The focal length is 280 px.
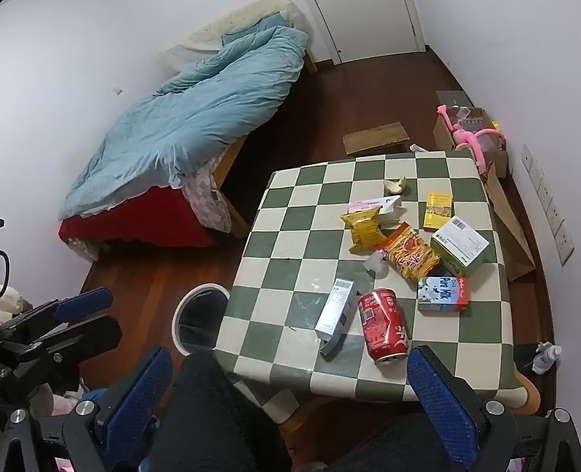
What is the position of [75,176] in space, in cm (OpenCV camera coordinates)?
(-172.2, -54.0, 174.8)

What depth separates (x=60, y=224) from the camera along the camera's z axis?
1624 mm

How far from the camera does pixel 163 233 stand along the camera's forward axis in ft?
4.425

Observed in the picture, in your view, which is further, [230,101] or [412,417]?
[230,101]

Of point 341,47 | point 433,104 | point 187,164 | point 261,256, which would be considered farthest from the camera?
point 341,47

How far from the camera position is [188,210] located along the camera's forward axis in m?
1.152

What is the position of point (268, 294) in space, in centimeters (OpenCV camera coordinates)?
(-4.6, 12.3, 58.3)

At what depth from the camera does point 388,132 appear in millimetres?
1118

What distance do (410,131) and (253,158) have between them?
99.4 centimetres

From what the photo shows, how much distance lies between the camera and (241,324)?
56.3cm

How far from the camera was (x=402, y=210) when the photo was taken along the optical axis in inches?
22.69

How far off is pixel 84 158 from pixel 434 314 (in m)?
2.539

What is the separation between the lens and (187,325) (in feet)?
2.943

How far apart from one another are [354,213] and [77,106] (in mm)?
2509

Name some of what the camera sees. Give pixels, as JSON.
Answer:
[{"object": "bottle", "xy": [548, 357]}]

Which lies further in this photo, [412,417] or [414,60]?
[414,60]

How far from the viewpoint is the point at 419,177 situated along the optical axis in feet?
2.014

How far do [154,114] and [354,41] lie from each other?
6.229 feet
